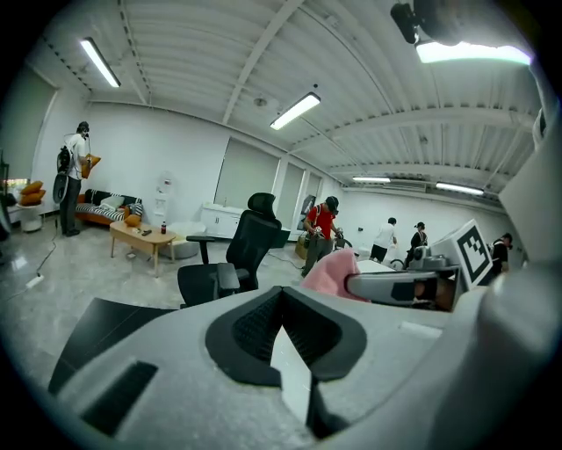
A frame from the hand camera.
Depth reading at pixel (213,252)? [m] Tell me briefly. Roughly 2.27 m.
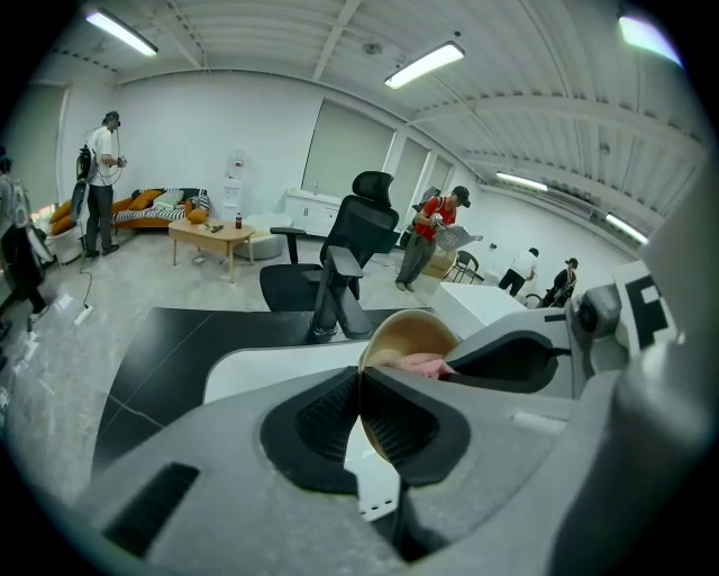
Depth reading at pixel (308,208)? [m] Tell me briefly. Roughly 2.54 m.
